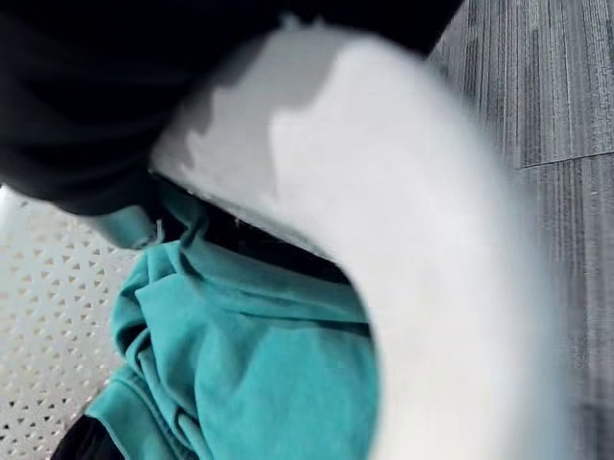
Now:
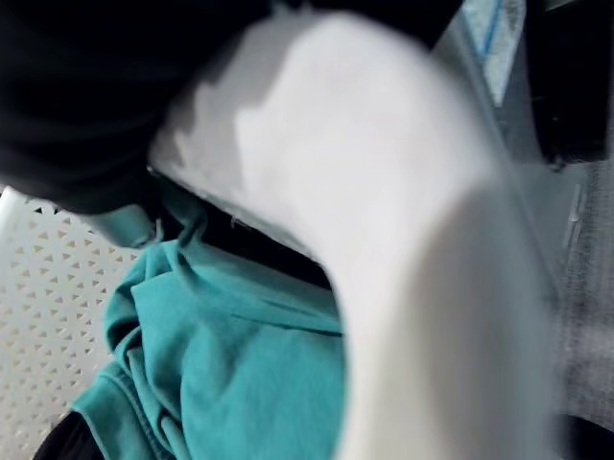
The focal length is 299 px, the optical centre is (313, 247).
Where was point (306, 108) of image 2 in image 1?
out of view
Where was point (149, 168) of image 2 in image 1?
on the gripper
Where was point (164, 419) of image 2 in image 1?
on the gripper
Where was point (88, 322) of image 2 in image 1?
on the gripper
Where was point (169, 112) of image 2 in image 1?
on the gripper
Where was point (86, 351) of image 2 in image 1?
on the gripper
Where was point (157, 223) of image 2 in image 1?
on the gripper
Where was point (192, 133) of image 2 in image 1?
moved
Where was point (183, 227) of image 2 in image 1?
on the gripper
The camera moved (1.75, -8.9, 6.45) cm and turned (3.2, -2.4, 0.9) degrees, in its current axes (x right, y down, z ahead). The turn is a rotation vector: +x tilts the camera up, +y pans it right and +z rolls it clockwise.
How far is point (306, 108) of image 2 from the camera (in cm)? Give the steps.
Same point in image 1: out of view, so can't triangulate
Depth ≈ 6.5 cm
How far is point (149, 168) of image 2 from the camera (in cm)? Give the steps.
Same point in image 1: it moves with the camera, so can't triangulate
Depth ≈ 5.5 cm
